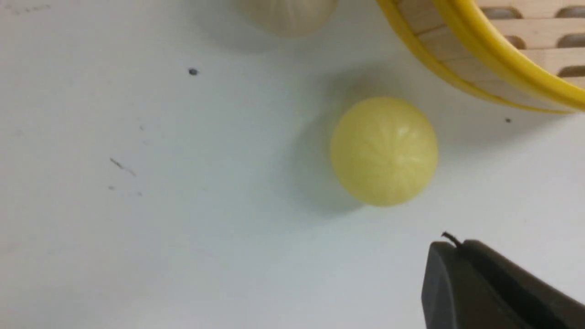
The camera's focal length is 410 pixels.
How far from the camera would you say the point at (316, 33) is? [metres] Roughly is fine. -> Roughly 0.22 metres
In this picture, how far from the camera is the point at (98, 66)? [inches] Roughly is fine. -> Roughly 8 inches
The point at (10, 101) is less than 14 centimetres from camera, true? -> No
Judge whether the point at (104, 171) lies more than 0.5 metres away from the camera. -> No
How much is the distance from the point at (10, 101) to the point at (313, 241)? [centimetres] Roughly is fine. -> Roughly 17 centimetres
